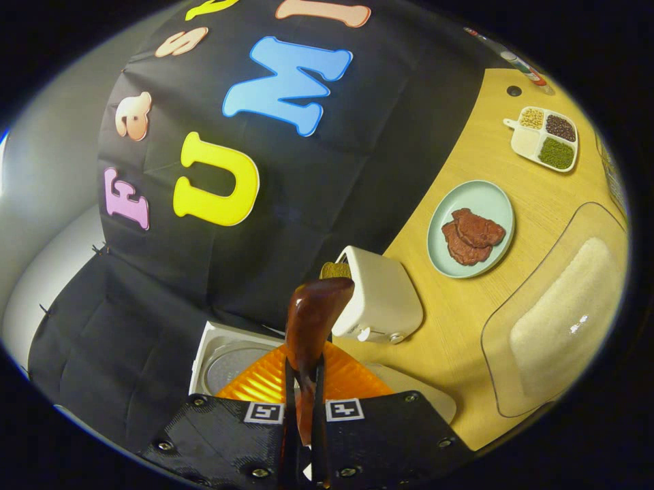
1. The wooden spoon at (310, 318) is how far from the camera, in mm? No need to be exact. Leave out the unit.
88
2. How far would I have to move to get from the spot at pixel (292, 251) to the wooden spoon at (310, 318) in a straight line, in mm? No need to be exact. Leave out the unit.
690
3. How far does the camera sit from the spot at pixel (340, 144), in mm? No need to be exact. Leave out the unit.
539
4. Quick one: the spot at pixel (282, 384) nearer the lens than the spot at pixel (306, 147)?
Yes
5. I want to know how far the spot at pixel (395, 303) is from the camera. Measure in mm. No need to be exact. Leave out the unit.
388
6. Is the distance from the camera to the spot at pixel (164, 177) smaller than the distance from the camera to the spot at pixel (485, 252)?
No
7. Give me the range from the camera to the spot at pixel (292, 251). Measure in mm. No need to be exact. Leave out the unit.
768
